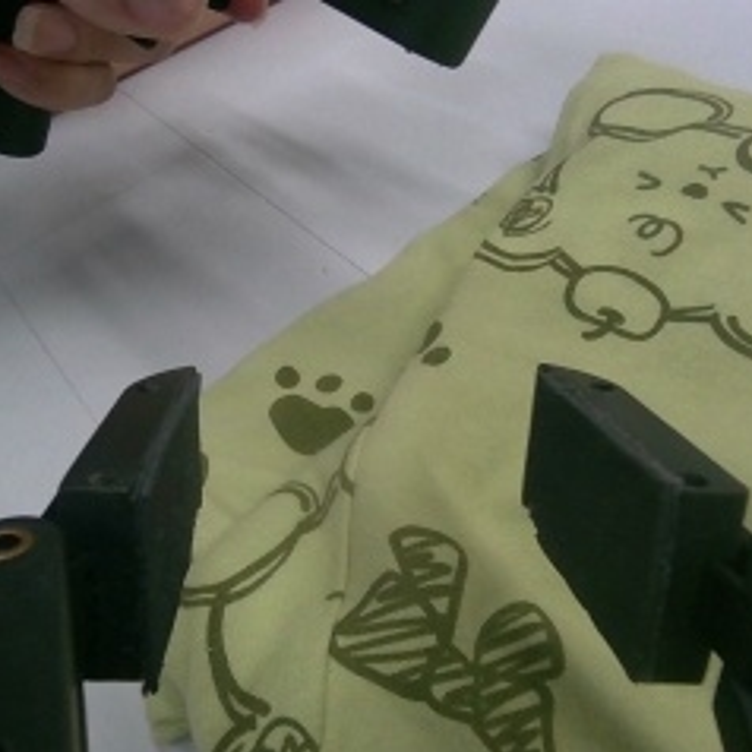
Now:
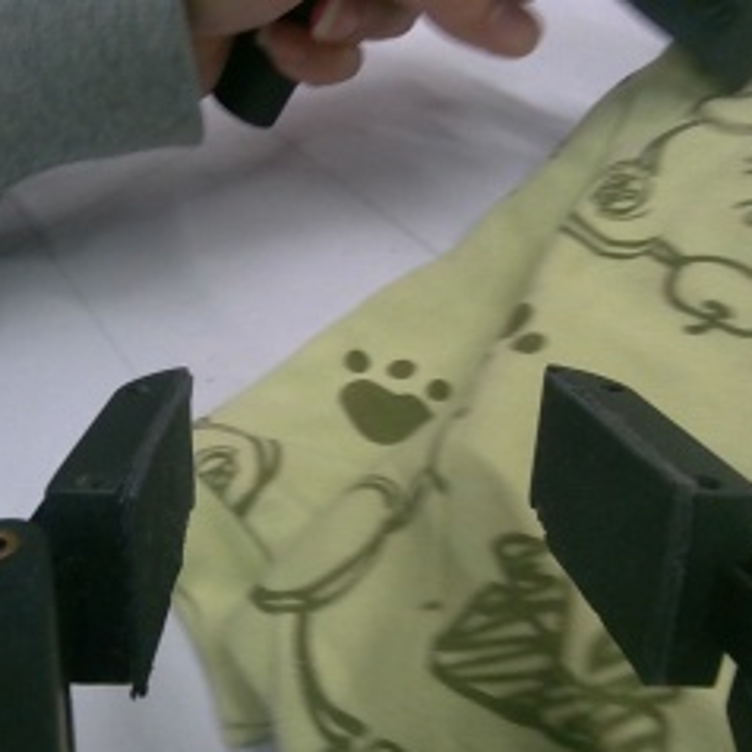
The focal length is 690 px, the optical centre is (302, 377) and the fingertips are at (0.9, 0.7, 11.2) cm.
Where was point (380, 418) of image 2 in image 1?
[305, 430]
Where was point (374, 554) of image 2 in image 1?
[288, 552]
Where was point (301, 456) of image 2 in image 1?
[228, 466]
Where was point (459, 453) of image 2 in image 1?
[369, 458]
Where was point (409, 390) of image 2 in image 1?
[334, 402]
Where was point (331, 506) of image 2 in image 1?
[252, 510]
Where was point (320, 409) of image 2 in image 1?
[250, 423]
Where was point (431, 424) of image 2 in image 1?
[349, 434]
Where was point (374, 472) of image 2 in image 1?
[295, 478]
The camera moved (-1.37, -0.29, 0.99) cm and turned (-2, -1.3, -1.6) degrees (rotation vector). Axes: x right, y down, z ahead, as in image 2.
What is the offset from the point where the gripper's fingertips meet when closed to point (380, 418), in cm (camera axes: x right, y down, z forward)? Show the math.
In image 1: (305, 430)
Lens distortion: small
Without the rotation = (305, 430) rotated by (2, 1.3, 1.6) degrees = (319, 406)
Parallax in x = 319 - 380 = -61 px
Pixels from centre = 319 - 302 = 17 px
Depth = (focal length * move right - pixels from centre * move ahead) / parallax = (690 * (-1.37) - 17 * 0.99) / (-61) = (-945.3 - 16.83) / (-61) = -962.13 / (-61) = 15.8 cm
Right of the camera = (x - centre x) * depth / focal length = (380 - 302) * 15.8 / 690 = 1.8 cm
Down from the camera = (y - centre y) * depth / focal length = (418 - 377) * 15.8 / 690 = 0.9 cm
Offset = (right, down, depth) - fingertips = (1.8, 0.9, 15.8) - (0.9, 0.7, 11.2) = (0.9, 0.2, 4.6) cm
Between the fingers? no
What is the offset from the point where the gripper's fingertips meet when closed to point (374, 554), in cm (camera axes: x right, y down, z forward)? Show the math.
In image 1: (288, 552)
Lens distortion: small
Without the rotation = (288, 552) rotated by (2, 1.3, 1.6) degrees = (299, 526)
Parallax in x = 299 - 374 = -75 px
Pixels from centre = 299 - 302 = -3 px
Depth = (focal length * move right - pixels from centre * move ahead) / parallax = (690 * (-1.37) - (-3) * 0.99) / (-75) = (-945.3 - (-2.97)) / (-75) = -942.33 / (-75) = 12.6 cm
Right of the camera = (x - centre x) * depth / focal length = (374 - 302) * 12.6 / 690 = 1.3 cm
Down from the camera = (y - centre y) * depth / focal length = (554 - 377) * 12.6 / 690 = 3.2 cm
Offset = (right, down, depth) - fingertips = (1.3, 3.2, 12.6) - (0.9, 0.7, 11.2) = (0.4, 2.5, 1.4) cm
Between the fingers? no
